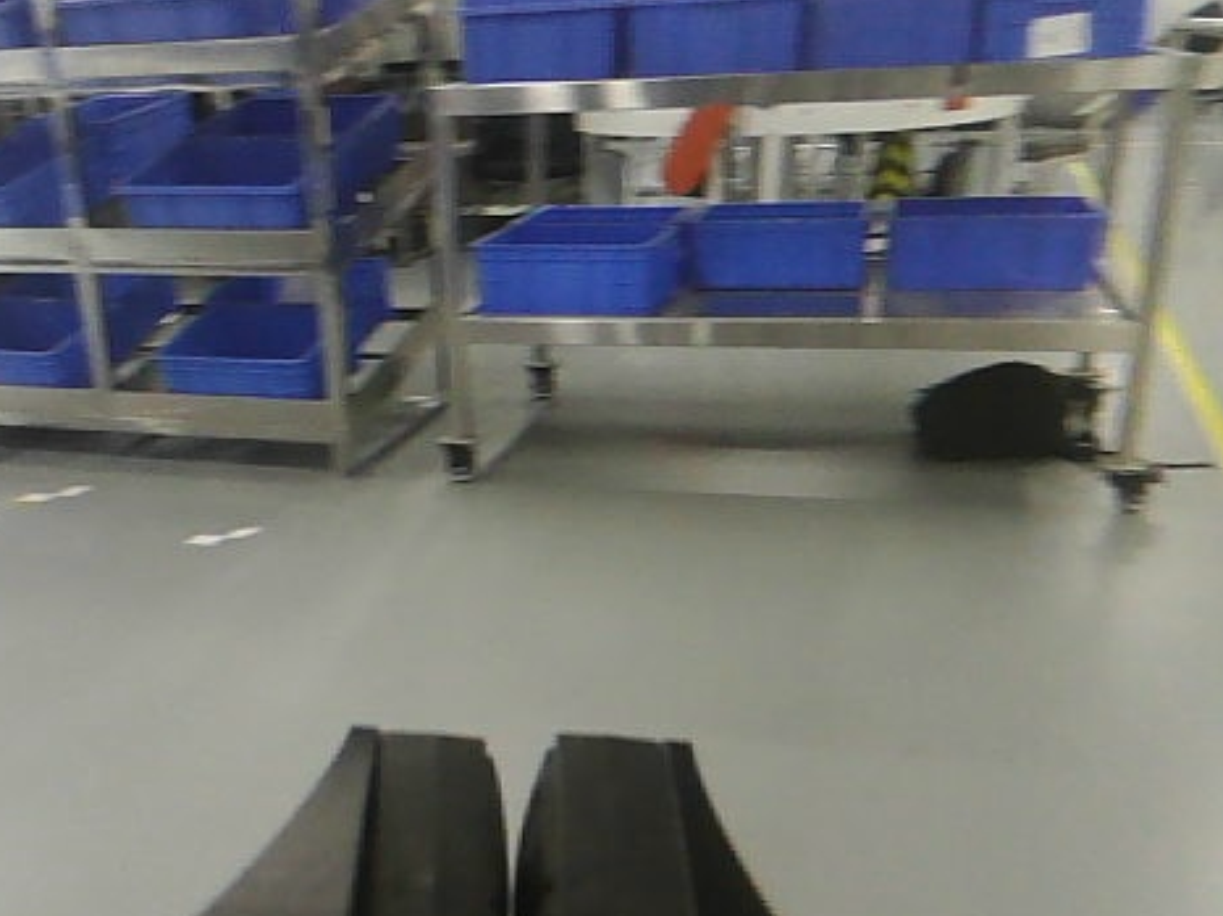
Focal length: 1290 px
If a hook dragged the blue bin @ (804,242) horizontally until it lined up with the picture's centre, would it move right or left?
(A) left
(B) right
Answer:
(A)
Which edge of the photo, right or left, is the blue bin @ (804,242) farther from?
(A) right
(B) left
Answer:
(B)
